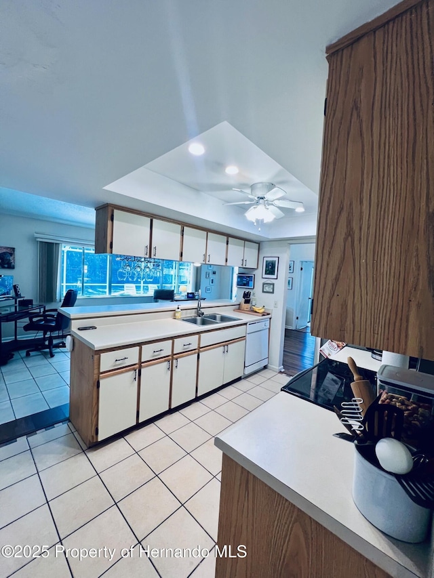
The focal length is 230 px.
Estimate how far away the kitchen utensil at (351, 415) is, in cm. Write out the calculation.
Edge pixels: (356, 398), (356, 432)
True size ~ 11.8 cm
Size in the image = 432 - 398 = 34 px
Distance = focal length * true size / size in the image = 230 * 11.8 / 34 = 79.8 cm
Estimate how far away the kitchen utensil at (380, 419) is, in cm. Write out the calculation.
Edge pixels: (379, 396), (379, 440)
True size ~ 12.5 cm
Size in the image = 440 - 396 = 44 px
Distance = focal length * true size / size in the image = 230 * 12.5 / 44 = 65.3 cm
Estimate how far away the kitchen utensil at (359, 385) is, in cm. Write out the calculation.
Edge pixels: (347, 358), (369, 406)
True size ~ 19.1 cm
Size in the image = sqrt((369 - 347)**2 + (406 - 358)**2) = 53 px
Distance = focal length * true size / size in the image = 230 * 19.1 / 53 = 82.9 cm
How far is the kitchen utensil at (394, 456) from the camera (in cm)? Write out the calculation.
Edge pixels: (376, 457), (412, 457)
True size ~ 8.8 cm
Size in the image = 412 - 376 = 36 px
Distance = focal length * true size / size in the image = 230 * 8.8 / 36 = 56.2 cm
